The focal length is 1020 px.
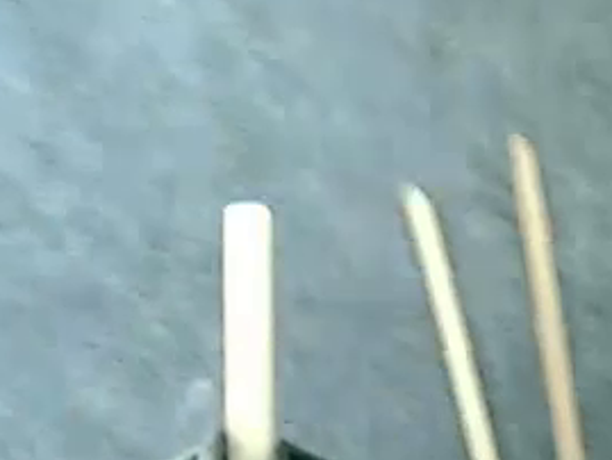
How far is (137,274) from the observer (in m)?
0.269

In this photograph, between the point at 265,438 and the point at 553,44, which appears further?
the point at 553,44

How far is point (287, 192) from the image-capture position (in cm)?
27.6

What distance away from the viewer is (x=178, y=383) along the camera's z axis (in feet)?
0.863

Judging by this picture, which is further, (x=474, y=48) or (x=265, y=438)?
(x=474, y=48)

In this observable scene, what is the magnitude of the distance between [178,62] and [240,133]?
2.5 cm

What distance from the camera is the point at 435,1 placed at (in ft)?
0.957

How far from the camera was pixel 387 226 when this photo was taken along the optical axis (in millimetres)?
275

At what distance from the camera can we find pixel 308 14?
0.944ft

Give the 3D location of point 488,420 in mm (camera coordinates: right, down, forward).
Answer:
(48, 50, 264)

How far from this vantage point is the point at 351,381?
0.266 m

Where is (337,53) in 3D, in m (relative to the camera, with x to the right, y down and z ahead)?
(0.009, -0.048, 0.286)

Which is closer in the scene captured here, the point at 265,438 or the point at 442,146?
the point at 265,438

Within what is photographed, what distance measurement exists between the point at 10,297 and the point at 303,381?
0.258 feet

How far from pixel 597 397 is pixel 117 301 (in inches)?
5.04

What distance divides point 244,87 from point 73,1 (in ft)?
0.166

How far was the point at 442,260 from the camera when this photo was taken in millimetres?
270

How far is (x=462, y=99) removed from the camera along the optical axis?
0.285 meters

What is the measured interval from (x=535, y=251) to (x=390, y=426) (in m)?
0.060

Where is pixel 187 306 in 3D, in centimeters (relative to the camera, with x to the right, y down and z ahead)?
(-3.1, 2.0, 26.7)

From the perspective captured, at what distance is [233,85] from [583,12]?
10.1 cm
